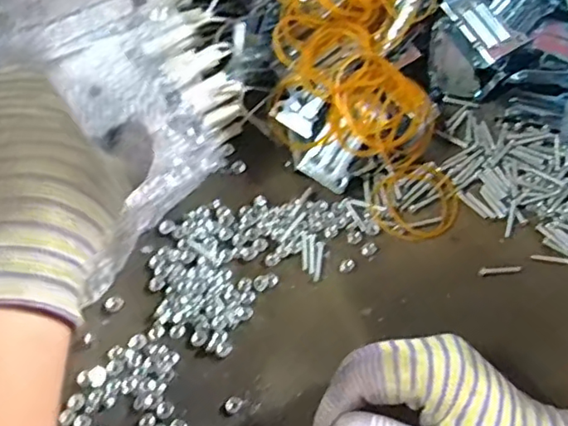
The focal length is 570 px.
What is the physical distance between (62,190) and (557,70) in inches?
12.70

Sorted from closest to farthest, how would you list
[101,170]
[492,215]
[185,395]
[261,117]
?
[101,170], [185,395], [492,215], [261,117]

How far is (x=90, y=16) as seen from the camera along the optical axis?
36.2 cm

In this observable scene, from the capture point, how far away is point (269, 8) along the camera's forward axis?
1.337ft

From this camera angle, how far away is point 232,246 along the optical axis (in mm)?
393

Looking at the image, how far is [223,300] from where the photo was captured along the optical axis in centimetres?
37.4

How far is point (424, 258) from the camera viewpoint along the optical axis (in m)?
0.38

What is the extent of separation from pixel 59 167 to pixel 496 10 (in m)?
0.31

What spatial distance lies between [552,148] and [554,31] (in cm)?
8.0

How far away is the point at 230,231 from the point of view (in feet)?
1.31

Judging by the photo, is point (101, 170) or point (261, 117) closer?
point (101, 170)

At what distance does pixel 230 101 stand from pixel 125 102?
0.08m

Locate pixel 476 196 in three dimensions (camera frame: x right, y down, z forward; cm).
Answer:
(13.7, -1.2, 39.8)

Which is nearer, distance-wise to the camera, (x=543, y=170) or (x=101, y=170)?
(x=101, y=170)

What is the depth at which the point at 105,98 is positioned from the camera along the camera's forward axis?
1.142ft

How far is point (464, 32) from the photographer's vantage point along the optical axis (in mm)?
402

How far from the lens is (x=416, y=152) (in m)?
0.40

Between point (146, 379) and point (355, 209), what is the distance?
0.17 meters

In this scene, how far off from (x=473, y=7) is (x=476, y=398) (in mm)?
273

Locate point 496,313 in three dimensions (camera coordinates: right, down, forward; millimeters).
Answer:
(139, 66, 360)

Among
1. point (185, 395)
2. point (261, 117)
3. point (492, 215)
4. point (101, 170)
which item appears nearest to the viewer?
point (101, 170)

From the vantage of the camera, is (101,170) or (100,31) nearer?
(101,170)

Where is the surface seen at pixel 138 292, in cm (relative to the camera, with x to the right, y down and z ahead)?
(-9.3, 5.2, 38.2)
